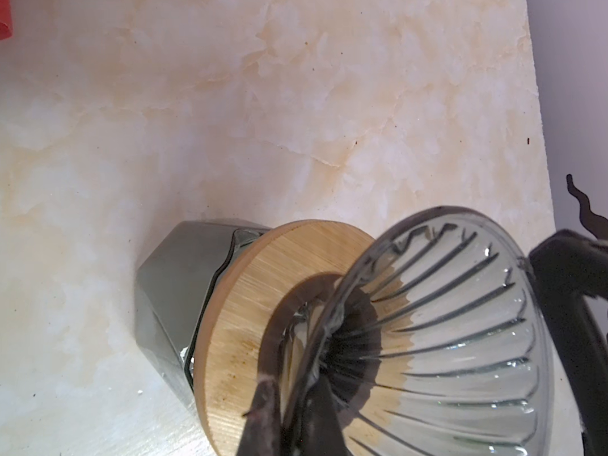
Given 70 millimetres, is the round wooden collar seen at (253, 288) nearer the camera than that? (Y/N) N.
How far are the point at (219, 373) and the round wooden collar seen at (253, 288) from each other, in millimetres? 28 millimetres.
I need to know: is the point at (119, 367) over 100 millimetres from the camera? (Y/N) Y.
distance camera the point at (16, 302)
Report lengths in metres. 0.185 metres.
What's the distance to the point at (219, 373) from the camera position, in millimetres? 131 millimetres.
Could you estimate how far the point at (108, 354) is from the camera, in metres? 0.210 metres.
